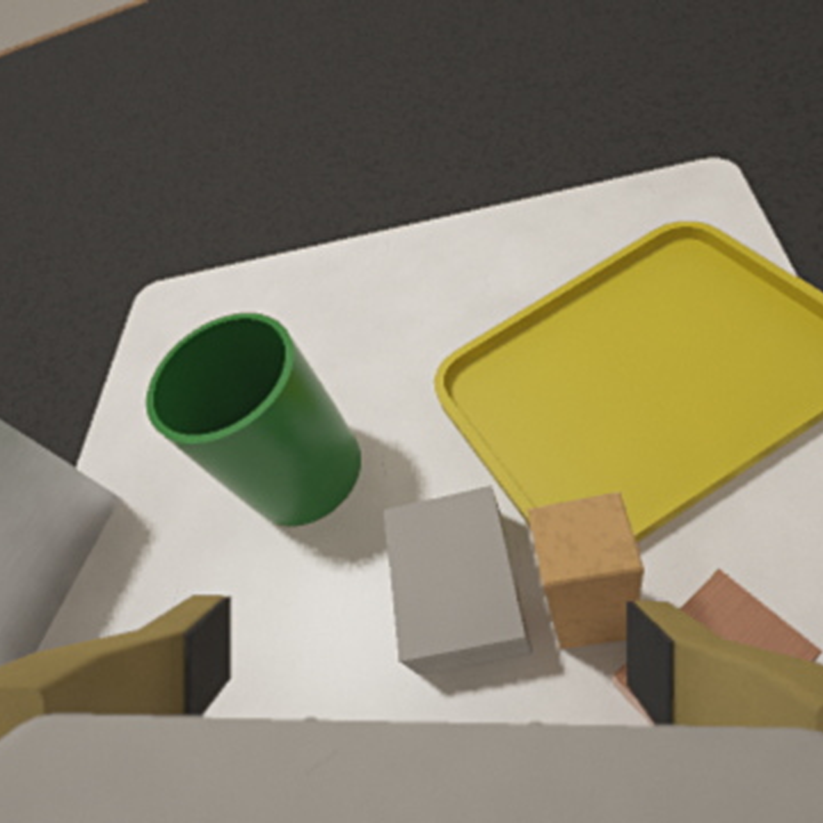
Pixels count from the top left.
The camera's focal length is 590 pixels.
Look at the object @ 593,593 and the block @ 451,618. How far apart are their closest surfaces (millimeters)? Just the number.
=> 10
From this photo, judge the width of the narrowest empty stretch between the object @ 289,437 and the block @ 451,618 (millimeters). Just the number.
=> 34
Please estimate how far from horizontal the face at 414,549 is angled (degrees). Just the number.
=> 0
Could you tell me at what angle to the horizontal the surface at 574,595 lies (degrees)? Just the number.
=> 90
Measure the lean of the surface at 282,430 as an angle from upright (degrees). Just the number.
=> 0
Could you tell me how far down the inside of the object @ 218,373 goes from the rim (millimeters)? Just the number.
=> 79
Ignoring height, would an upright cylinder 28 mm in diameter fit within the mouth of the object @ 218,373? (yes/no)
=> Yes
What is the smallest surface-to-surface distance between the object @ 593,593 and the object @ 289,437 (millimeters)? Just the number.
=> 100
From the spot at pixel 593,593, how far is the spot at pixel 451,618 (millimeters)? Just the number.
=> 61
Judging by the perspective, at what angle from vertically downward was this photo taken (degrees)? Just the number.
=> 37
